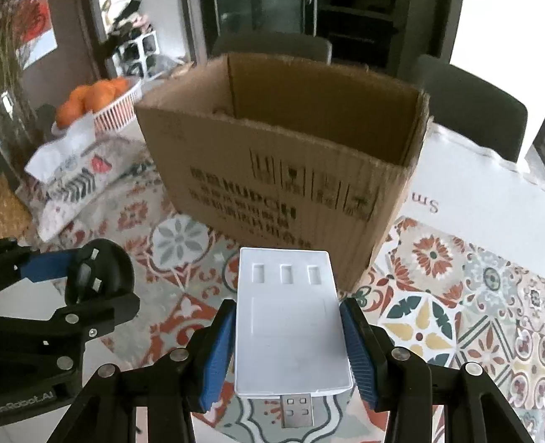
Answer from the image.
**Question:** Report the point-to-point distance between the surface at (106, 194) and the surface at (290, 416).
Options: 0.826 m | 0.407 m
**Answer:** 0.407 m

**Question:** Quick sanity check: the surface at (297, 323) more than 0.18 m out from the camera?
Options: Yes | No
**Answer:** No

**Question:** The surface at (106, 194) is how far from the camera?
Options: 0.203 m | 0.352 m
**Answer:** 0.352 m

**Question:** Depth-wise, which is further back, the surface at (190, 356) or the surface at (200, 296)?
Options: the surface at (200, 296) | the surface at (190, 356)
**Answer:** the surface at (200, 296)

